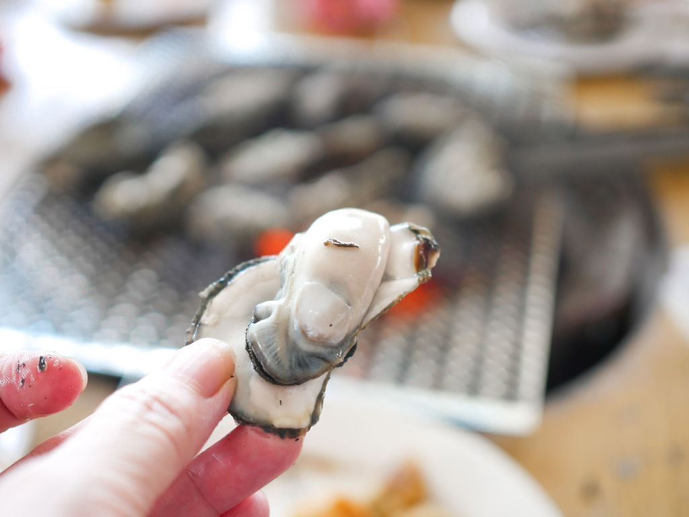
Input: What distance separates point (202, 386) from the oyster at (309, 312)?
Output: 30 mm
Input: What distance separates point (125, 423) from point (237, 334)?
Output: 45 mm
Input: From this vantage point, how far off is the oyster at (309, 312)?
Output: 216 mm
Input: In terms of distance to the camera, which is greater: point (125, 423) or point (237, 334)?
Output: point (237, 334)
